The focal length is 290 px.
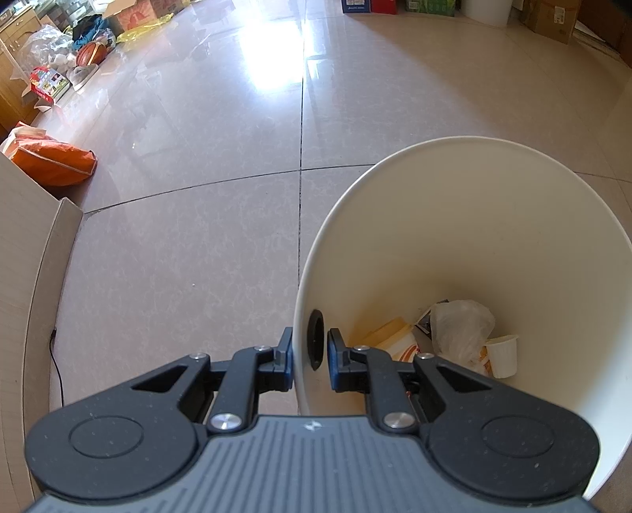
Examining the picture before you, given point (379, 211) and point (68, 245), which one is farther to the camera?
point (68, 245)

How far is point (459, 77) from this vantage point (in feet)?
1.921

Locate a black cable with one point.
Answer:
(57, 371)

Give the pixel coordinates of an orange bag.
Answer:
(51, 162)

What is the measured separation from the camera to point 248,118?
59.3cm

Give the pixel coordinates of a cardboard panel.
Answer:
[24, 253]

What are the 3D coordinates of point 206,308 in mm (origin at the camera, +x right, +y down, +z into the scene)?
(-166, 65, 435)

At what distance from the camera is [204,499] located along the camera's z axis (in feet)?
0.124

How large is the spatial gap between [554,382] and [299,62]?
846 mm

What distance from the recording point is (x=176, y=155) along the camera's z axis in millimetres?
586

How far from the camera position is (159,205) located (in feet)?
1.748

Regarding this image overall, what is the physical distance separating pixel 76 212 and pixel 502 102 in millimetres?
1066

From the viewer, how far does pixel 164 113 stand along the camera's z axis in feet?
2.206

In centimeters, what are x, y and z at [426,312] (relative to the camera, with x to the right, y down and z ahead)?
(11.7, 5.0, 30.4)

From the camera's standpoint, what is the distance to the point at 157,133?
25.12 inches

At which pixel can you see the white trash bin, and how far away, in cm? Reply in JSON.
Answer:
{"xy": [494, 221], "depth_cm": 19.8}

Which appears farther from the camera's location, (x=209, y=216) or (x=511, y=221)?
(x=209, y=216)

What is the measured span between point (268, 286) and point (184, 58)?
0.969 meters

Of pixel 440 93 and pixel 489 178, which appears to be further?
pixel 440 93

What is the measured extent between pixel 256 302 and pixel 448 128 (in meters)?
0.485

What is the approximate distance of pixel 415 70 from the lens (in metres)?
0.606
